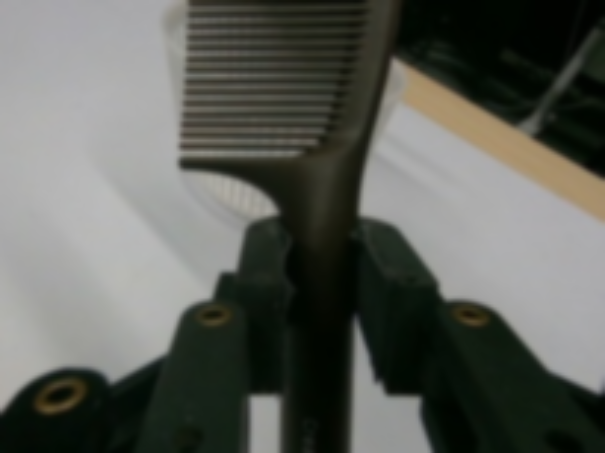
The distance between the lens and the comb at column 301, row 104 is 8.2 cm.
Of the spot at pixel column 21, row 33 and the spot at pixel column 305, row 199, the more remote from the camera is the spot at pixel column 21, row 33.
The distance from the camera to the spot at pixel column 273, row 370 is 7.0 cm.
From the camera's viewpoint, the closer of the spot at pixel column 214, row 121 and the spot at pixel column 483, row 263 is the spot at pixel column 214, row 121.
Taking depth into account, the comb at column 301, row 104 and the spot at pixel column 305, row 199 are 1.9 cm apart.
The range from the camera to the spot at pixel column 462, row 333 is 6.2 cm.
